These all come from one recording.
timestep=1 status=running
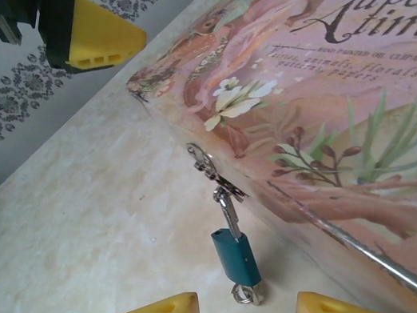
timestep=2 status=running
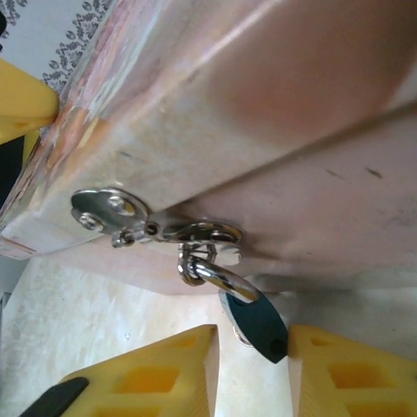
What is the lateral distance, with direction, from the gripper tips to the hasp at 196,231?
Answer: left by 14 mm
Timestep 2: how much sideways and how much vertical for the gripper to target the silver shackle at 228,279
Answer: left by 7 mm, then up by 21 mm
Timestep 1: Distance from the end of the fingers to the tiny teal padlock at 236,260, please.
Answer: around 52 mm
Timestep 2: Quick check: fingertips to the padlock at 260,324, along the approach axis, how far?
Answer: around 7 mm
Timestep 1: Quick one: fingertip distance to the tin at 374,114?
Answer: around 66 mm
